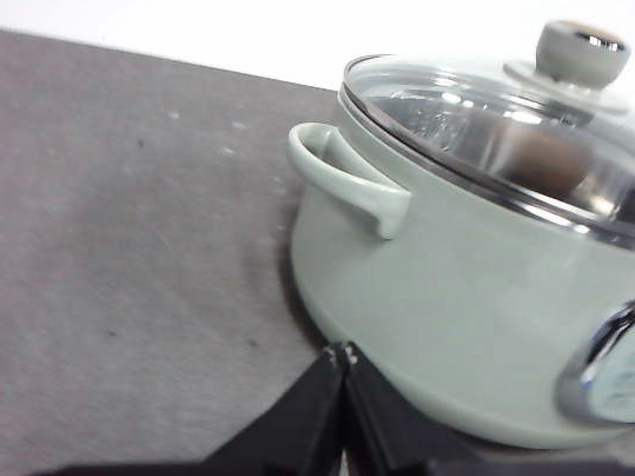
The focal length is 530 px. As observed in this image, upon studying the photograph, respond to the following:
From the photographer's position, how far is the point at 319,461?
3.63 inches

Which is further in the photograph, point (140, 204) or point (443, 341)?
point (140, 204)

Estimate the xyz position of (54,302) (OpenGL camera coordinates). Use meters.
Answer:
(-0.141, -0.035, -0.296)

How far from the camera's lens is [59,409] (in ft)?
0.789

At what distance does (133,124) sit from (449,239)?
15.40 inches

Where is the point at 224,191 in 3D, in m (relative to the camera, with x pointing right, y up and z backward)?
(-0.077, 0.038, -0.446)

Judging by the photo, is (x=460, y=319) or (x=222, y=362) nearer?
(x=460, y=319)

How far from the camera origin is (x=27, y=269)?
1.029 feet

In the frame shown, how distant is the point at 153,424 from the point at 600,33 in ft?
0.941

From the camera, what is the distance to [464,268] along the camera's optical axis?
0.724 ft

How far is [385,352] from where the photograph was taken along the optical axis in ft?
0.846

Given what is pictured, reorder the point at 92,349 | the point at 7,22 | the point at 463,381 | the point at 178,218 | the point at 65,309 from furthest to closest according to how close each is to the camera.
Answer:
the point at 7,22
the point at 178,218
the point at 65,309
the point at 92,349
the point at 463,381

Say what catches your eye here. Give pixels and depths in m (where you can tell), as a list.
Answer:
- steamer [475,311]: 0.225 m
- lid [522,133]
- brownish potato [542,160]

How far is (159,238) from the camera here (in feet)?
1.208

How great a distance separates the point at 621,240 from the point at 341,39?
63.4cm

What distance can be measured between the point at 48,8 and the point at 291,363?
0.606 metres

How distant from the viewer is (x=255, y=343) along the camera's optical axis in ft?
0.991

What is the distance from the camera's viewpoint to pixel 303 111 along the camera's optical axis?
2.195ft
